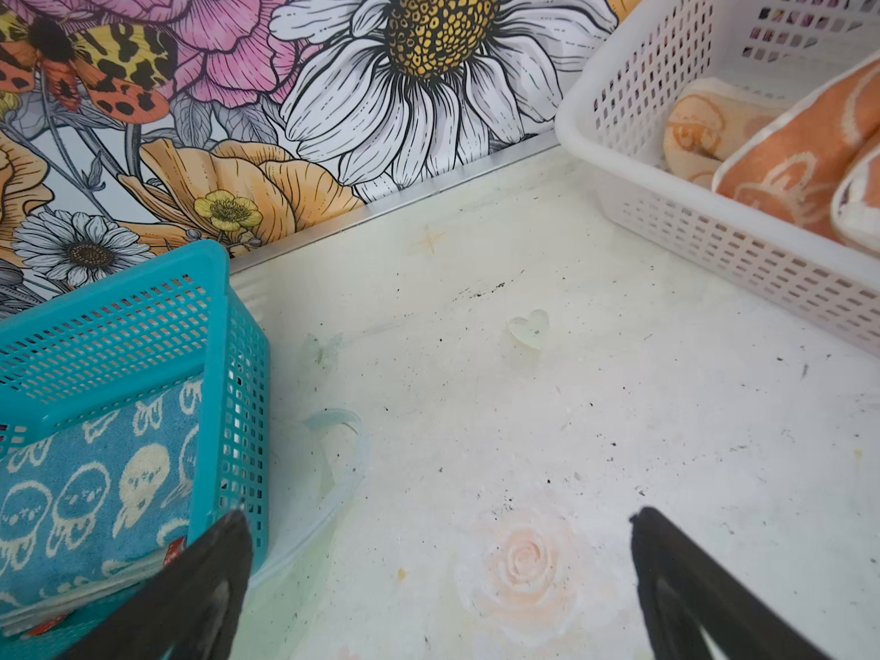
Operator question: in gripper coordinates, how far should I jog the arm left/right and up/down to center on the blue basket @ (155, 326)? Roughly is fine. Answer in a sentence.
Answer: Aligning the claw with the blue basket @ (155, 326) in the gripper frame takes 26 cm to the left and 9 cm down.
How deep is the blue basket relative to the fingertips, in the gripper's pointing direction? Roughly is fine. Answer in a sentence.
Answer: The approach depth from the fingertips to the blue basket is about 26 cm.
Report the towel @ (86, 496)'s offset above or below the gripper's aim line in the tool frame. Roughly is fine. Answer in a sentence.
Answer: The up/down move of the end effector in its own frame that lines it up with the towel @ (86, 496) is 19 cm down.
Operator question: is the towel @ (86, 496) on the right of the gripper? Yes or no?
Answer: no
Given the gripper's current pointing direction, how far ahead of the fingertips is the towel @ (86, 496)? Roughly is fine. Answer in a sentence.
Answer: The gripper's remaining advance to be level with the towel @ (86, 496) is 17 cm.
